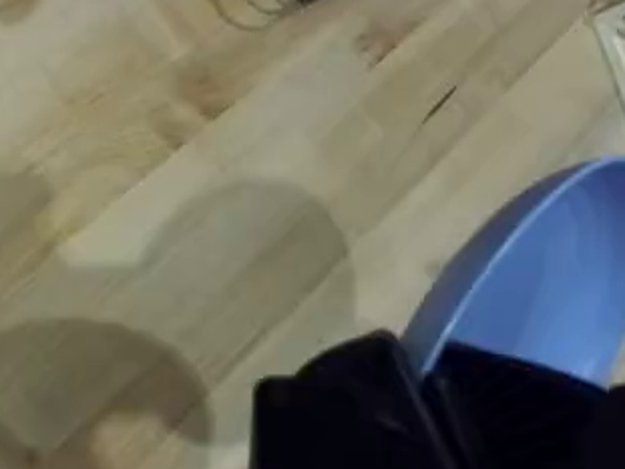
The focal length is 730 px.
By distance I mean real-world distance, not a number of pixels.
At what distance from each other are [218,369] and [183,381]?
26mm

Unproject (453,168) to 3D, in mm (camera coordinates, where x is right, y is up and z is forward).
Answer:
(113, 53, 615)

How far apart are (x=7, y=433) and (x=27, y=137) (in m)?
0.178

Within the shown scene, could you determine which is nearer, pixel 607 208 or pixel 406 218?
pixel 607 208

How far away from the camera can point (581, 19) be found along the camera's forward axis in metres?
0.714

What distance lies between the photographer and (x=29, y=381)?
16.57 inches

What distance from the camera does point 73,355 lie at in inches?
17.18

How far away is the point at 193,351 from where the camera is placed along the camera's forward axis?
18.85 inches

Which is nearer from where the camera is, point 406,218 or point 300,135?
point 300,135

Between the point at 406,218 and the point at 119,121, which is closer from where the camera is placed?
the point at 119,121

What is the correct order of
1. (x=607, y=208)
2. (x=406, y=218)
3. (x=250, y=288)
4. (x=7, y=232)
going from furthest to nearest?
(x=406, y=218)
(x=250, y=288)
(x=7, y=232)
(x=607, y=208)

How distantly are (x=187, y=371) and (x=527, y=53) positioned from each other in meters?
0.415

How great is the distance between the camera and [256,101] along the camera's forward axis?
52.5 centimetres

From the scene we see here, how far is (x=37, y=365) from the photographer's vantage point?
42.4 cm

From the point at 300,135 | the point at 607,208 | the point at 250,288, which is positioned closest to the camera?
the point at 607,208

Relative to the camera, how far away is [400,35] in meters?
0.600

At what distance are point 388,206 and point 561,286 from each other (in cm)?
32.8

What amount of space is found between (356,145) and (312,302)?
12.6 cm

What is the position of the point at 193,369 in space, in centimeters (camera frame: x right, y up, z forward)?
(-7.9, -9.0, 47.7)

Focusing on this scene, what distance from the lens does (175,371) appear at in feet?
1.543

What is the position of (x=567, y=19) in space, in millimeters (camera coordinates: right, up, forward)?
(228, 193, 704)

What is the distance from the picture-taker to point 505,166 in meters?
0.646

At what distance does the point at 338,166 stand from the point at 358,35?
104 mm
